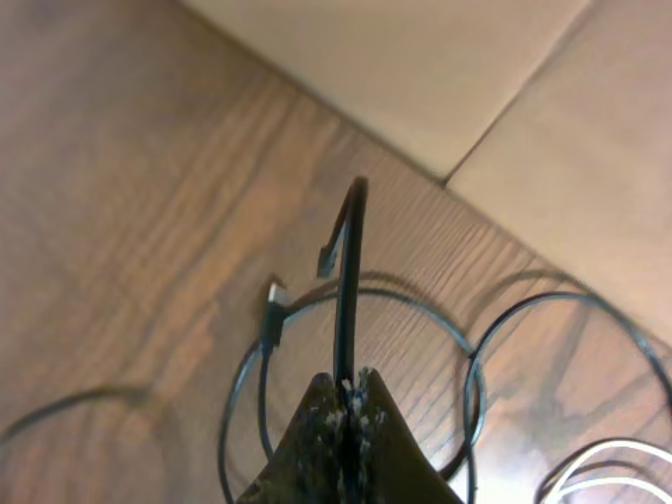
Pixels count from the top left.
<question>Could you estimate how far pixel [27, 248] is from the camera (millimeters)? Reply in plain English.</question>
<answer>Pixel [27, 248] lies at roughly 321 mm from the camera.</answer>
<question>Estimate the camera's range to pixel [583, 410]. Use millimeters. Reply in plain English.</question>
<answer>The range from the camera to pixel [583, 410] is 297 mm.</answer>
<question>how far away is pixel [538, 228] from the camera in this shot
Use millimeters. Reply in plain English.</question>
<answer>As far as I can tell, pixel [538, 228] is 307 mm from the camera.</answer>
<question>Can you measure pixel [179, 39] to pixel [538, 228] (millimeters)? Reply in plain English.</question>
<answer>Measured in 3D, the distance from pixel [179, 39] to pixel [538, 228] is 289 mm.</answer>
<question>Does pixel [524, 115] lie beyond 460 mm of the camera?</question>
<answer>no</answer>
